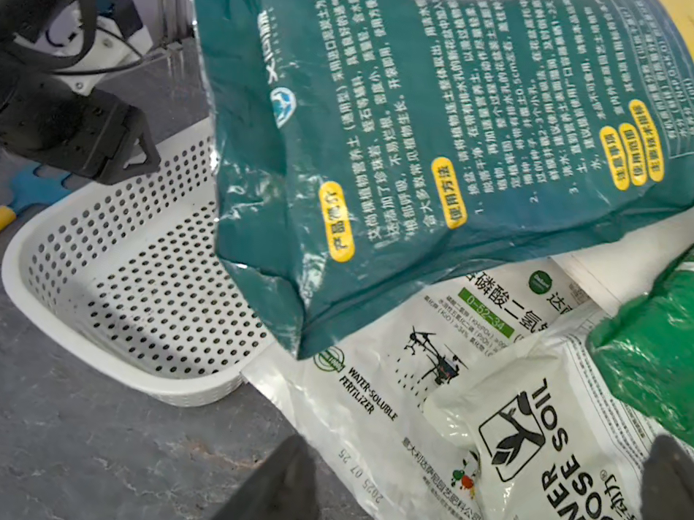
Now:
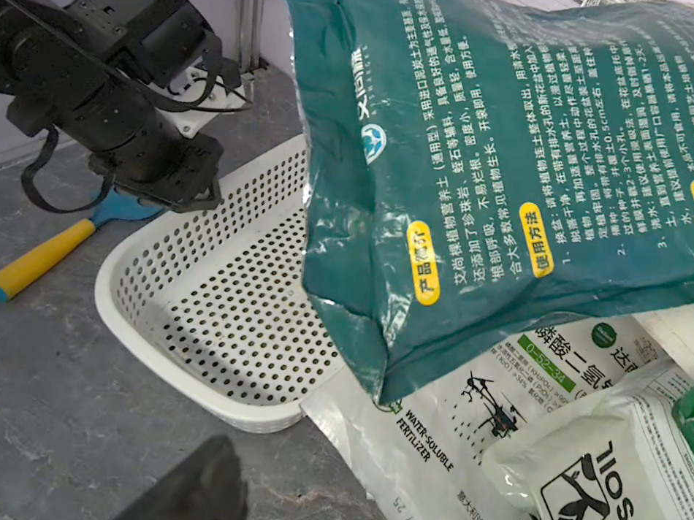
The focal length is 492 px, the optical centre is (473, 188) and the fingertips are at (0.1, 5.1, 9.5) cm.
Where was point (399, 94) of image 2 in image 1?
[308, 56]
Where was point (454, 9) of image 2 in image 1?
out of view
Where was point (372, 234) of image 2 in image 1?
[285, 197]
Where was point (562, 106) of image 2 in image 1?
[472, 61]
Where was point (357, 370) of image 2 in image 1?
[274, 329]
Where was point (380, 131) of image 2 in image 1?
[289, 94]
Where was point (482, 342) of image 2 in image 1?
[402, 293]
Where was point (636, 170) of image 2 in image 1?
[548, 120]
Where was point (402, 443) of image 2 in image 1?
[345, 399]
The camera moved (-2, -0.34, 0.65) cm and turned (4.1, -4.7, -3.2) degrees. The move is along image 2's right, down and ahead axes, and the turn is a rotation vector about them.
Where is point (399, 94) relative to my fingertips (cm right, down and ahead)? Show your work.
Match in image 1: (308, 56)
Lens distortion: small
Without the rotation = (308, 56) rotated by (-4.1, 4.7, 3.2) degrees = (360, 88)
Disparity in x = 360 - 399 = -39 px
Pixels from centre = 360 - 473 = -113 px
Depth = (focal length * move right - pixels from centre * move ahead) / disparity = (492 * (-2) - (-113) * 0.65) / (-39) = (-984 - (-73.45)) / (-39) = -910.55 / (-39) = 23.3 cm
Right of the camera ~ -3.5 cm
Down from the camera ~ -4.1 cm
Offset = (right, down, depth) - fingertips = (-3.5, -4.1, 23.3) - (0.1, 5.1, 9.5) = (-3.6, -9.2, 13.8) cm
Between the fingers? no
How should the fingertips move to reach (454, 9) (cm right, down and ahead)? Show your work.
Match in image 1: out of view, so can't triangulate
Estimated depth ~ 25.4 cm
Right of the camera ~ -1.0 cm
Down from the camera ~ -8.6 cm
Offset = (right, down, depth) - fingertips = (-1.0, -8.6, 25.4) - (0.1, 5.1, 9.5) = (-1.1, -13.7, 15.9) cm
Between the fingers? no
